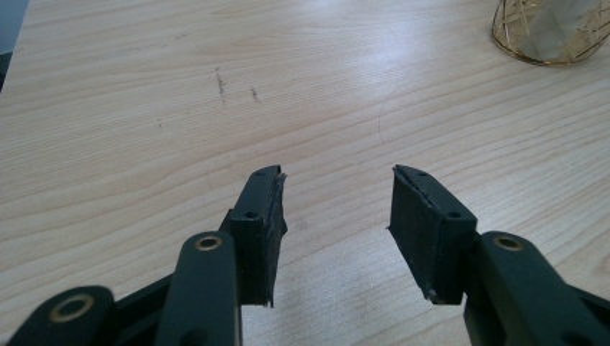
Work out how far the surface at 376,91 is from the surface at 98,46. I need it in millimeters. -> 225 millimeters
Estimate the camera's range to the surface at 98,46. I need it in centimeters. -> 25.2 centimeters
